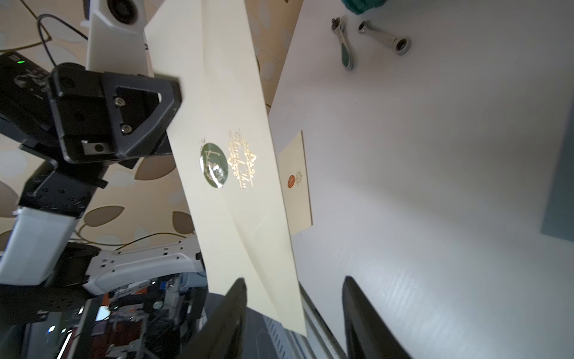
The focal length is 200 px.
In gripper coordinates, the offset from the fingertips to the round green sticker at (214,161) is 5.8 centimeters to the left, 3.2 centimeters up and 7.2 centimeters forward.
